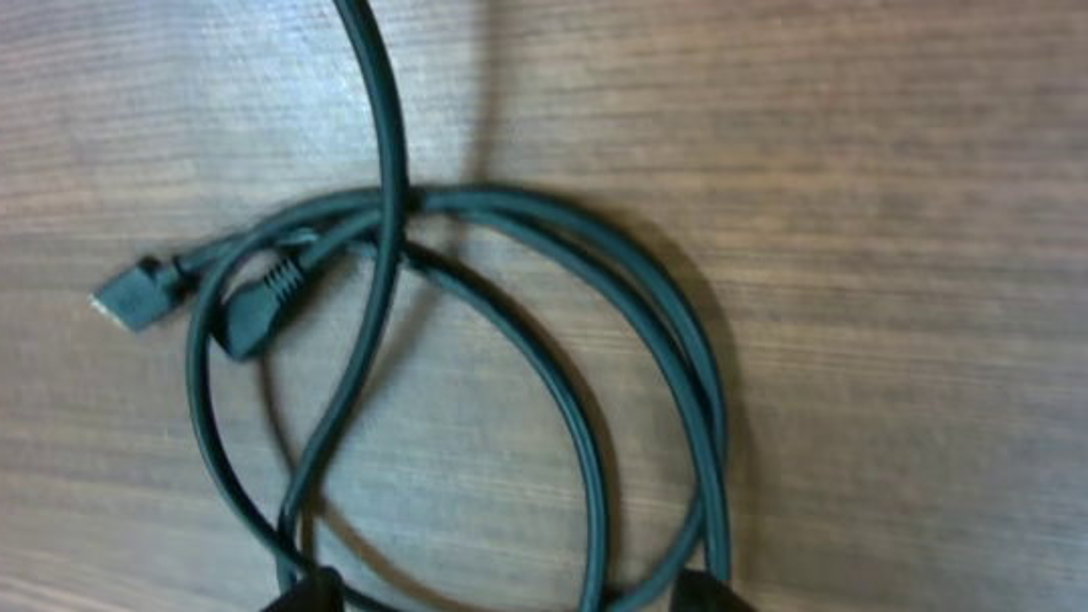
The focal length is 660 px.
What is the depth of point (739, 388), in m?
0.140
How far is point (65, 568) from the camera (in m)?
0.238
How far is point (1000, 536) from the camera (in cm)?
13.3
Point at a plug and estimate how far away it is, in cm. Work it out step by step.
Location: (140, 297)
Opposite edges: (125, 270), (158, 319)
Size in pixels = √((158 - 125)² + (319 - 270)²) = 59 px
Real size ≈ 1.5 cm
Distance from the camera = focal length · real size / size in pixels = 660 · 1.5 / 59 = 16.8 cm
